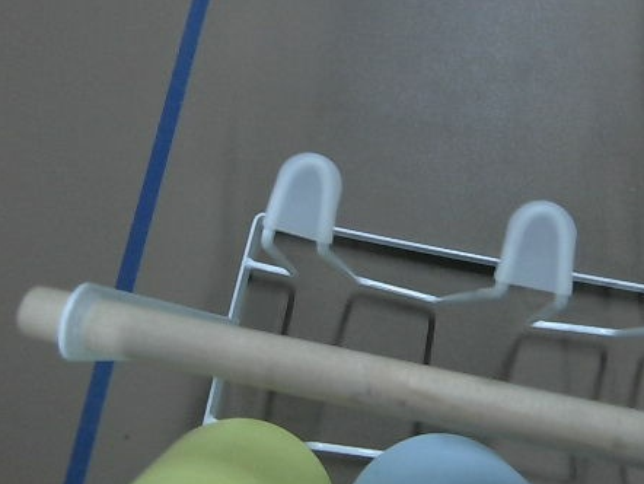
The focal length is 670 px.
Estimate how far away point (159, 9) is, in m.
0.389
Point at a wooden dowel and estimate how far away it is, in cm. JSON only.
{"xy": [200, 343], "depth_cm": 17.0}
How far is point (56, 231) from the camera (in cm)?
36.1
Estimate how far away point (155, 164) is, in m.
0.367
